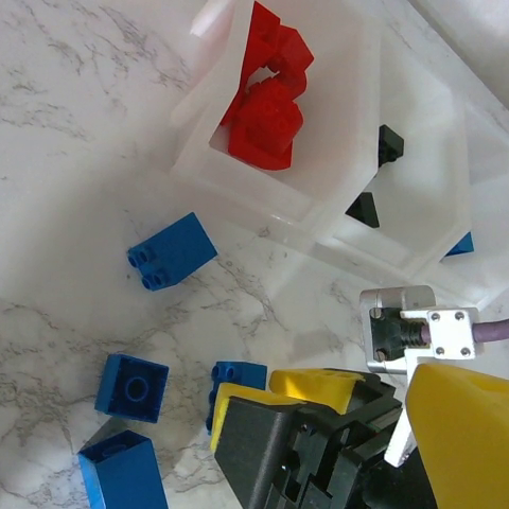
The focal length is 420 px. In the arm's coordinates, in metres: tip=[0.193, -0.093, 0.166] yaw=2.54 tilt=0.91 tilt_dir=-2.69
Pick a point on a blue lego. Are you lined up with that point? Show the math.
Blue lego: at (165, 259)
Going straight down, the gripper lands at: (41, 363)
Gap right in the picture ≈ 0.058 m
Gap up in the picture ≈ 0.060 m
Picture right, in the arm's axes = (cos(yaw), sin(yaw)) = (cos(2.54), sin(2.54)) = (-0.824, 0.566)
Picture up, in the arm's axes = (-sin(yaw), cos(yaw)) = (-0.566, -0.824)
Move = gap right × picture right + gap up × picture up = 0.058 × (-0.824, 0.566) + 0.060 × (-0.566, -0.824) = (-0.082, -0.017) m
Target = tip + move = (0.193, -0.093) + (-0.082, -0.017) = (0.111, -0.110) m
Distance to move = √((-0.082)² + (-0.017)²) = 0.084 m
Lined up (within 0.02 m)? 0.084 ≥ 0.02, so no
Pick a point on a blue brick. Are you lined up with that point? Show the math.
Blue brick: at (121, 472)
Going straight down, the gripper lands at: (41, 363)
Gap right in the picture ≈ 0.036 m
Gap up in the picture ≈ -0.053 m
Picture right, in the arm's axes = (cos(yaw), sin(yaw)) = (cos(2.54), sin(2.54)) = (-0.824, 0.566)
Picture up, in the arm's axes = (-sin(yaw), cos(yaw)) = (-0.566, -0.824)
Move = gap right × picture right + gap up × picture up = 0.036 × (-0.824, 0.566) + (-0.053) × (-0.566, -0.824) = (0.000, 0.064) m
Target = tip + move = (0.193, -0.093) + (0.000, 0.064) = (0.193, -0.029) m
Distance to move = √(0.000² + 0.064²) = 0.064 m
Lined up (within 0.02 m)? 0.064 ≥ 0.02, so no
